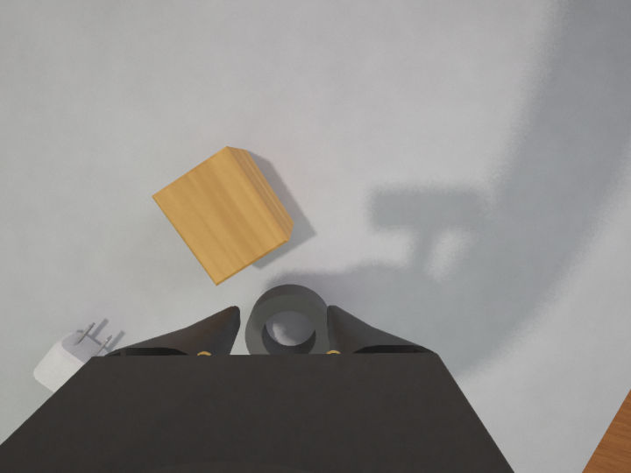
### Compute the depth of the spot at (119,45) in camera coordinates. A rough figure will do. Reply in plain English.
Maybe 20 centimeters.

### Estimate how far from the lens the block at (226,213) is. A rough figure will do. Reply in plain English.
Maybe 17 centimeters.

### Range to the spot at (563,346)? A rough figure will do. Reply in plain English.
Estimated at 24 centimeters.

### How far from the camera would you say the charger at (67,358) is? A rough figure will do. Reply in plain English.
21 centimeters, roughly.

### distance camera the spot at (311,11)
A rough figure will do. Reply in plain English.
Maybe 20 centimeters.

